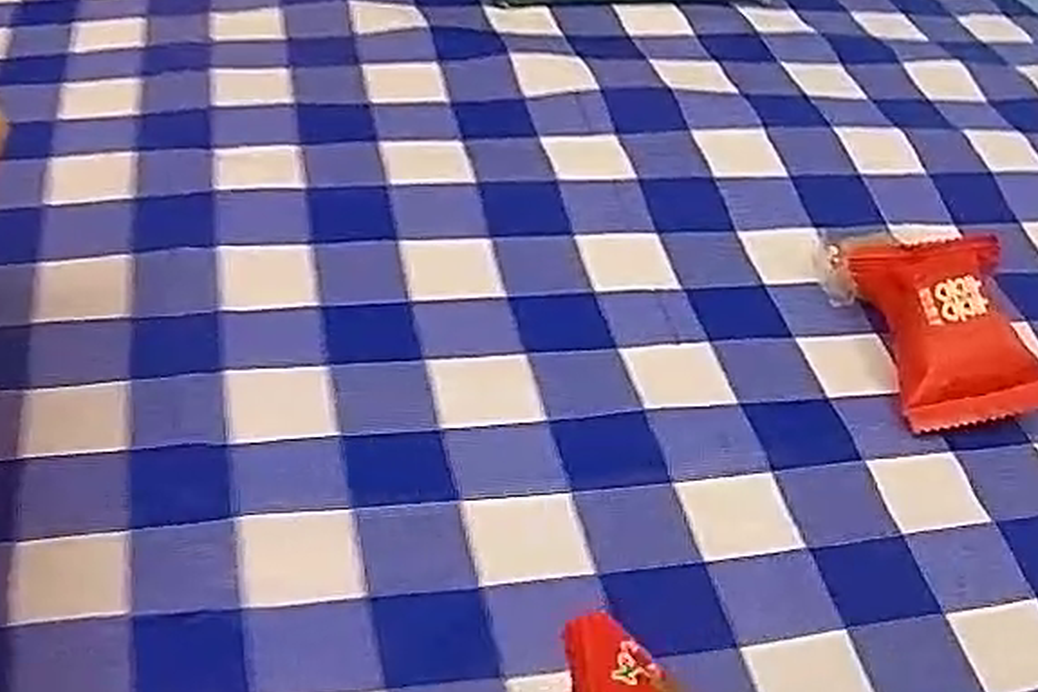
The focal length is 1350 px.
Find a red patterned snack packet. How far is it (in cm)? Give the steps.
Pixel: (964, 364)
Opposite edges: (917, 243), (990, 420)
Span in pixels = √((990 - 917)² + (420 - 243)²) = 191 px
Actual span ≈ 6.0 cm
Depth = focal length × actual span / span in pixels = 1350 × 6.0 / 191 = 42.4 cm
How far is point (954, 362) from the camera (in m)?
0.388
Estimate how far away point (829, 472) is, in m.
0.369
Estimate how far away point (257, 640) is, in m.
0.294
